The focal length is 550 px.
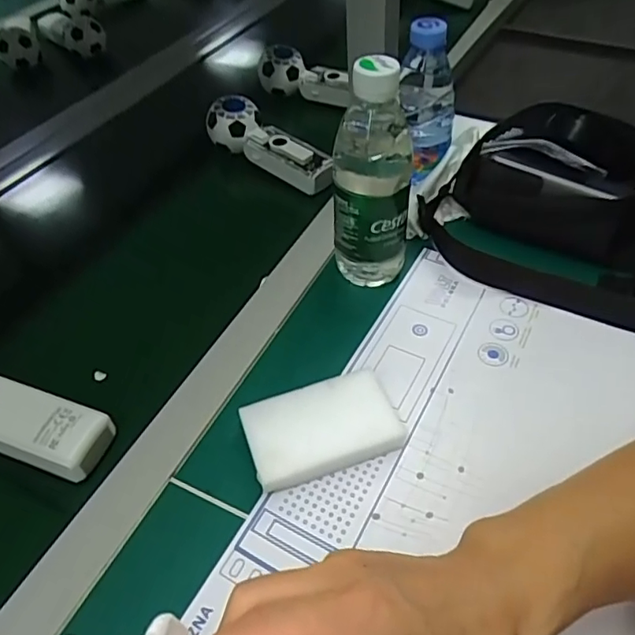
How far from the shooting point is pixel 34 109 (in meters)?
1.074

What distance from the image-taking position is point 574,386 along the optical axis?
416 millimetres

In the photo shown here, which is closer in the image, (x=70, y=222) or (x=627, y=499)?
(x=627, y=499)

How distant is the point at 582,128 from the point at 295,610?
18.16 inches

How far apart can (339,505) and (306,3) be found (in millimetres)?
1054

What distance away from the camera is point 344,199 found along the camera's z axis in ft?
1.395

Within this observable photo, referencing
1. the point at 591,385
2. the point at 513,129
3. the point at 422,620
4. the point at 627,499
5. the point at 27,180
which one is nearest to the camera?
the point at 422,620

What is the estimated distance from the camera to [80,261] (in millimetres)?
1332

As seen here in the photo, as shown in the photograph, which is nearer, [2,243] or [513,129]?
[513,129]

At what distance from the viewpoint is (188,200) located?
3.835ft

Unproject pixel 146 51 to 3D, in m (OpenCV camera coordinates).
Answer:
(-0.385, -0.598, 1.236)

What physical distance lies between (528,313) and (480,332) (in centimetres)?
5.0

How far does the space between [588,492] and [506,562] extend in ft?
0.222

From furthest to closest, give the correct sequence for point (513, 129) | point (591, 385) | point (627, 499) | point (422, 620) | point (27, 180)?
point (27, 180), point (513, 129), point (591, 385), point (627, 499), point (422, 620)

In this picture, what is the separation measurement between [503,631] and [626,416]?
243 mm

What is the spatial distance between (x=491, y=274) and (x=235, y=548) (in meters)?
0.300

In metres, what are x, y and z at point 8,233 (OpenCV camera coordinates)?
(-0.710, -0.193, 1.263)

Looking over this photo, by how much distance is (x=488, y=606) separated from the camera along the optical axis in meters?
0.221

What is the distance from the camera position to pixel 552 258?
0.497 meters

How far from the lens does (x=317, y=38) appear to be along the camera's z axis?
114.4 cm

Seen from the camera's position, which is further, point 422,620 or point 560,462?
point 560,462

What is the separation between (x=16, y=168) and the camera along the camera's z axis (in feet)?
3.907

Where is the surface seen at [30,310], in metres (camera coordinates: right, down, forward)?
(-0.712, -0.019, 1.362)
